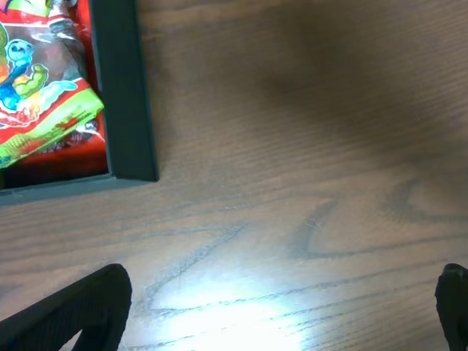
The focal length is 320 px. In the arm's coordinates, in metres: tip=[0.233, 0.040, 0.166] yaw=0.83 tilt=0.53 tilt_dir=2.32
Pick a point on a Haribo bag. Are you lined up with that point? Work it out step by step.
Haribo bag: pixel (36, 100)
Spot straight below the gripper: (271, 236)
Gap right in the image ≈ -0.141 m
Gap up in the image ≈ 0.086 m
Image right, in the arm's axes = (cos(yaw), sin(yaw)) = (cos(0.83), sin(0.83)) = (0.675, 0.738)
Image up, in the arm's axes = (-sin(yaw), cos(yaw)) = (-0.738, 0.675)
Move = gap right × image right + gap up × image up = -0.141 × (0.675, 0.738) + 0.086 × (-0.738, 0.675) = (-0.159, -0.046) m
Target = tip + move = (0.233, 0.040) + (-0.159, -0.046) = (0.074, -0.006) m
Length of the move = √((-0.159)² + (-0.046)²) = 0.166 m
Lined up (within 0.02 m)? 0.166 ≥ 0.02, so no
